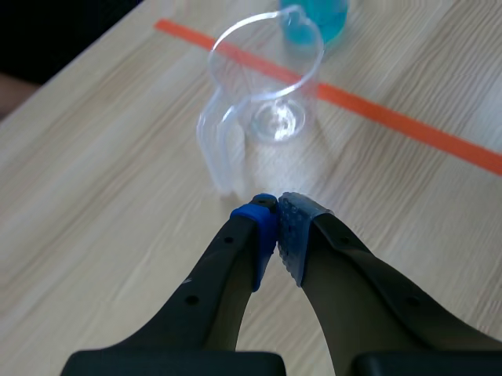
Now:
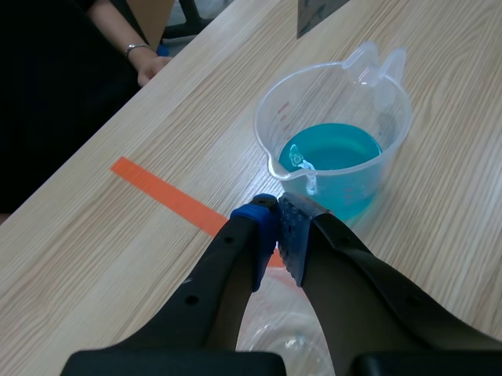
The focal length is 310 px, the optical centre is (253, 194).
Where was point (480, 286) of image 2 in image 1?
[399, 74]
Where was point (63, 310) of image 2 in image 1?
[123, 104]
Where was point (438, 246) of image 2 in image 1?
[378, 56]
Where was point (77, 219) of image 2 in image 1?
[128, 56]
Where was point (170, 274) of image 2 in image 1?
[199, 80]
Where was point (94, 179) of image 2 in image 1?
[139, 32]
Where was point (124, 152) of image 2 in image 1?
[162, 15]
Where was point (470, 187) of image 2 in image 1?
[406, 25]
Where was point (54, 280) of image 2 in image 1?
[115, 89]
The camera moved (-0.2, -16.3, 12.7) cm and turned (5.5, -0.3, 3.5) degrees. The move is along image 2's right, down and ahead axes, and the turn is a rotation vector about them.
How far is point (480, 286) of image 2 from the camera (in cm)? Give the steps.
Same point in image 1: (399, 74)
Lens distortion: small
Corrected for the turn = (399, 74) rotated by (-5.5, 0.3, -3.5) degrees = (390, 98)
Shift in y = 98 - 286 = -188 px
Pixels from centre = 98 - 194 = -96 px
Depth = (focal length * move down - pixels from centre * move ahead) / shift = (310 * (-16.3) - (-96) * 12.7) / (-188) = (-5053 - (-1219.2)) / (-188) = -3833.8 / (-188) = 20.4 cm
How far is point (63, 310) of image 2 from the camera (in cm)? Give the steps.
Same point in image 1: (123, 104)
Lens distortion: small
Corrected for the turn = (123, 104) rotated by (-5.5, 0.3, -3.5) degrees = (123, 143)
Shift in y = 143 - 310 = -167 px
Pixels from centre = 143 - 194 = -51 px
Depth = (focal length * move down - pixels from centre * move ahead) / shift = (310 * (-16.3) - (-51) * 12.7) / (-167) = (-5053 - (-647.7)) / (-167) = -4405.3 / (-167) = 26.4 cm
